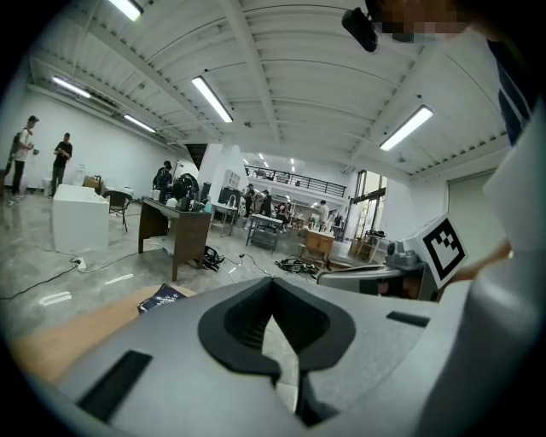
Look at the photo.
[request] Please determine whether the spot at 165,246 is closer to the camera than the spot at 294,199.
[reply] yes
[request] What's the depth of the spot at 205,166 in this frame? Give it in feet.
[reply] 12.6
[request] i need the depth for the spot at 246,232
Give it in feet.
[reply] 11.3
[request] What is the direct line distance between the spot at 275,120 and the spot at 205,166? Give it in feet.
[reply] 9.2
